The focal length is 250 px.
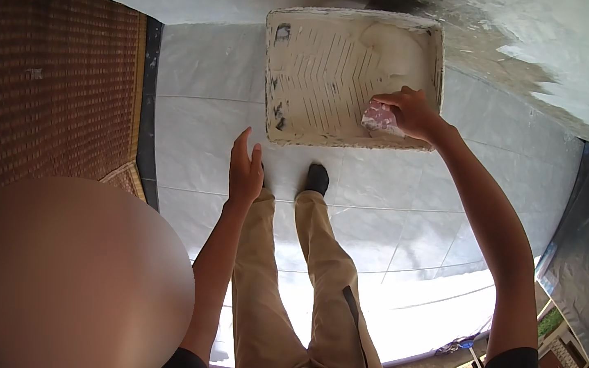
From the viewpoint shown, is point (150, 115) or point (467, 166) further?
point (150, 115)

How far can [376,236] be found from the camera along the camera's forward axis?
1178 mm

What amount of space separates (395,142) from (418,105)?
12.4cm

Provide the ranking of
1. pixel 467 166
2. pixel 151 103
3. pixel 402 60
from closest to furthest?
pixel 467 166, pixel 402 60, pixel 151 103

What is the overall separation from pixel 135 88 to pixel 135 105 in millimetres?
73

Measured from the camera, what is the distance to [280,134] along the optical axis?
1.670 feet

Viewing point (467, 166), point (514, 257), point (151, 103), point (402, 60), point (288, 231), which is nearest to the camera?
point (514, 257)

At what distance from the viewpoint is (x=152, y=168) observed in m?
1.01

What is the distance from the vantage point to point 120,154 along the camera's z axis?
2.840 ft

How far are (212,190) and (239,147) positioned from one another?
0.60 meters

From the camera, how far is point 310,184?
3.406 feet

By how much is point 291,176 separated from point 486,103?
1047 mm

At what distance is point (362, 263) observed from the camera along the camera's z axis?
48.54 inches

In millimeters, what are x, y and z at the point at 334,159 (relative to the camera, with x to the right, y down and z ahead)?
(163, -99, 1014)

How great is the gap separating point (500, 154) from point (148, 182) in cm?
183.7

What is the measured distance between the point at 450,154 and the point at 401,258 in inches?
42.99

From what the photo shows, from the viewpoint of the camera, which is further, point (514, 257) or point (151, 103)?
point (151, 103)

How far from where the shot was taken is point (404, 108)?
0.38 metres

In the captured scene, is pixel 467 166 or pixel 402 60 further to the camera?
pixel 402 60

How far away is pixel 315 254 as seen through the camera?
31.92 inches

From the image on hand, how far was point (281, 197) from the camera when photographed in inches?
42.31

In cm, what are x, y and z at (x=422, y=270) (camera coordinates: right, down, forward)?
(75.7, 53.3, 130.9)

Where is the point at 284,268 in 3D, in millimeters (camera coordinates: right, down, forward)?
(-53, 420, 1209)
